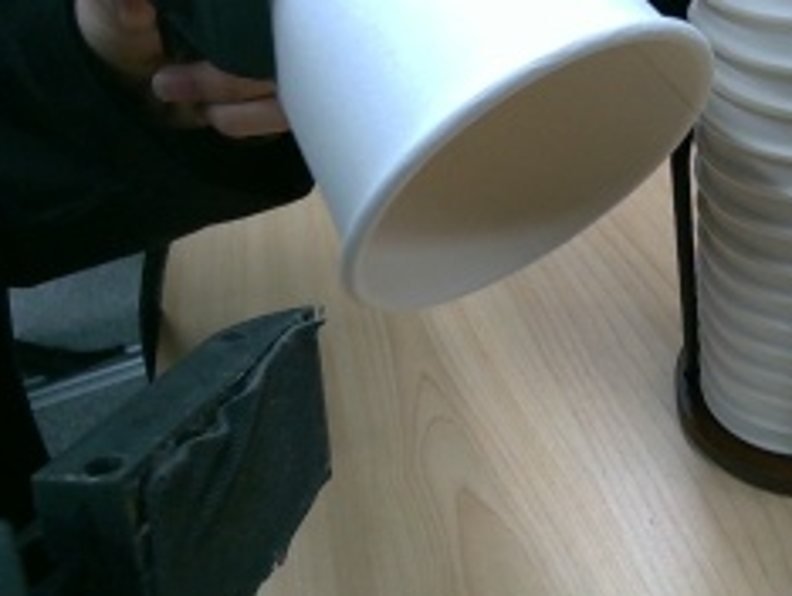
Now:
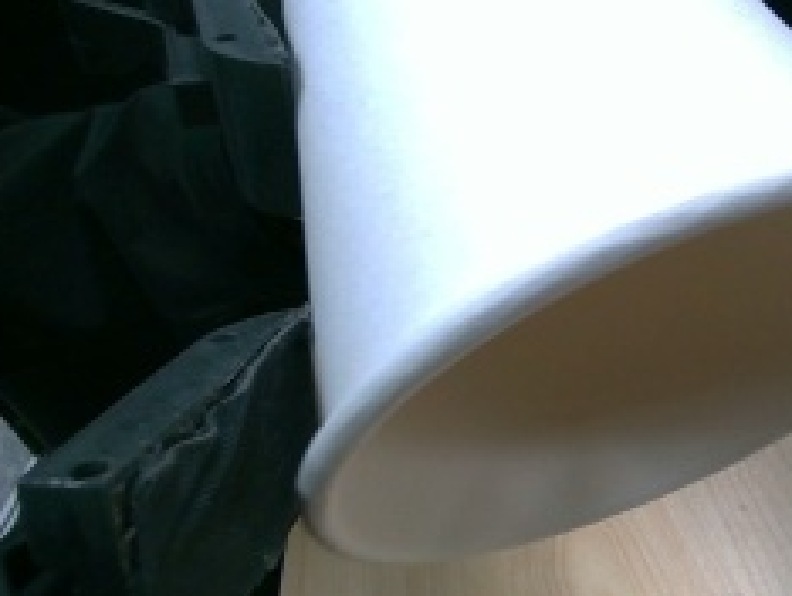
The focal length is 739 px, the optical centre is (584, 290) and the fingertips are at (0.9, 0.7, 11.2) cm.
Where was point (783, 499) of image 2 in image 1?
[625, 385]
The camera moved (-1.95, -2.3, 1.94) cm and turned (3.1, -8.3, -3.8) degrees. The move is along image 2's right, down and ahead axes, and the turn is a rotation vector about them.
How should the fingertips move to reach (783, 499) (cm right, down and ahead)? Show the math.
Match in image 1: (625, 385)
Lens distortion: small
Corrected for the turn = (625, 385) rotated by (-3.1, 8.3, 3.8) degrees = (727, 434)
Parallax in y = 434 - 499 = -65 px
Pixels from centre = 434 - 290 = 144 px
Depth = (focal length × move down - pixels from centre × move ahead) / parallax = (739 × (-2.3) - 144 × 1.94) / (-65) = (-1699.7 - 279.36) / (-65) = -1979.06 / (-65) = 30.4 cm
Right of the camera = (x - centre x) × depth / focal length = (783 - 584) × 30.4 / 739 = 8.2 cm
Down from the camera = (y - centre y) × depth / focal length = (499 - 290) × 30.4 / 739 = 8.6 cm
Offset = (right, down, depth) - fingertips = (8.2, 8.6, 30.4) - (0.9, 0.7, 11.2) = (7.3, 7.9, 19.2) cm
Between the fingers? no
